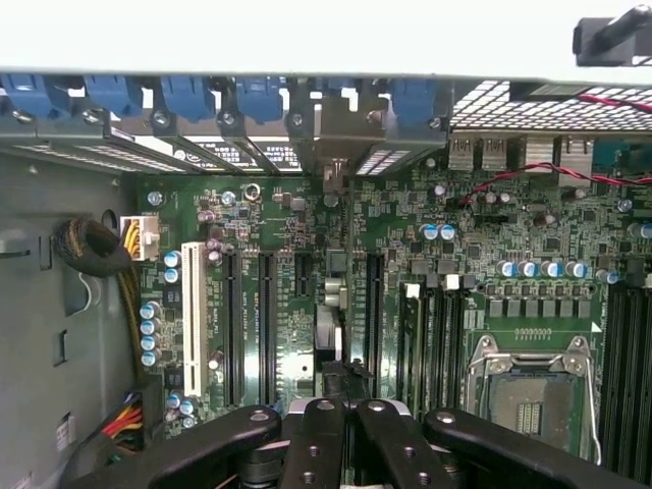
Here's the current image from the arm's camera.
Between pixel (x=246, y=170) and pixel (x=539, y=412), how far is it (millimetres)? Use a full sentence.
The real-world distance between pixel (x=539, y=412) and pixel (x=246, y=170) is approximately 223 millimetres.
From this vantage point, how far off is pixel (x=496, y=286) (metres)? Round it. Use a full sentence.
Relative to the camera, pixel (x=496, y=286) sits at a depth of 0.23 metres.
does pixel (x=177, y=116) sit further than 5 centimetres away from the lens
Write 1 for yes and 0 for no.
1
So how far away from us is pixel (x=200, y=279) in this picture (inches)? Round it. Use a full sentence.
Relative to the camera, pixel (x=200, y=279) sits at a depth of 9 inches.
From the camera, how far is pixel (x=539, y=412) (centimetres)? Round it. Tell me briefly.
The distance from the camera to pixel (x=539, y=412) is 24 centimetres.
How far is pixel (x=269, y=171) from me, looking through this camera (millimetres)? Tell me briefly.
The distance from the camera to pixel (x=269, y=171) is 220 millimetres.
